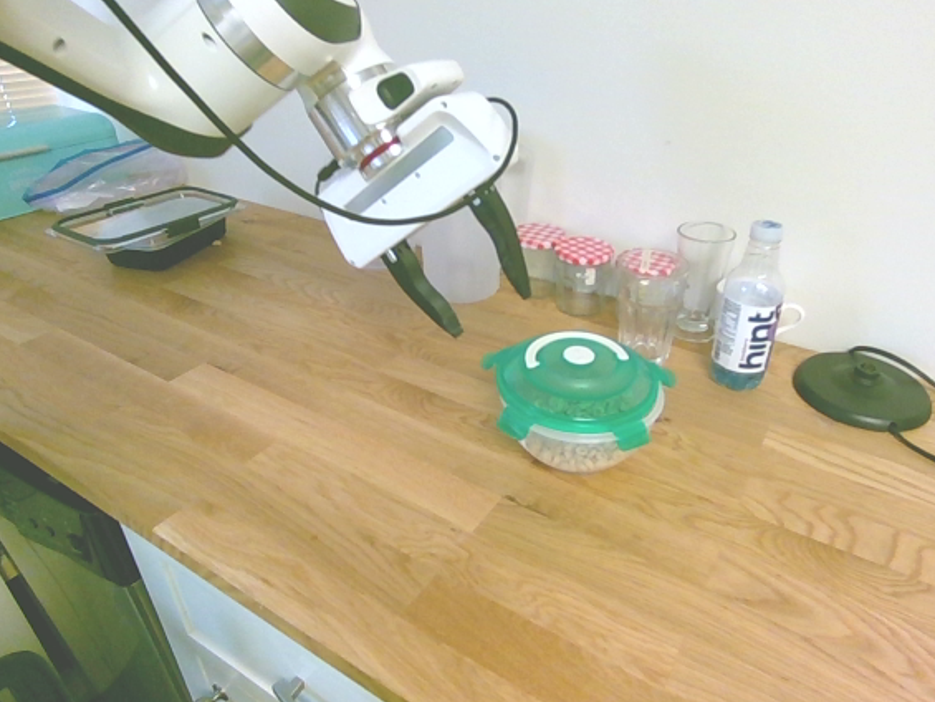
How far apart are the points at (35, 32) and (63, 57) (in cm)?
2.1
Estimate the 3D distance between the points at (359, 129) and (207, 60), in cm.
11.8
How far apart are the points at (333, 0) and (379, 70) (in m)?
0.08
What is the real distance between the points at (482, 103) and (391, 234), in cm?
13.9
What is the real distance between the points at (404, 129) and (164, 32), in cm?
17.2
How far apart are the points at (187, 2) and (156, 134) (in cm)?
9.3
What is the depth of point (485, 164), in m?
0.50
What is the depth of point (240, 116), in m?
0.47
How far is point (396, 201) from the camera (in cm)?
55.2
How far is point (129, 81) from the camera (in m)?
0.43
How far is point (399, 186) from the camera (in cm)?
54.5
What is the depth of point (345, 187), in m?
0.57
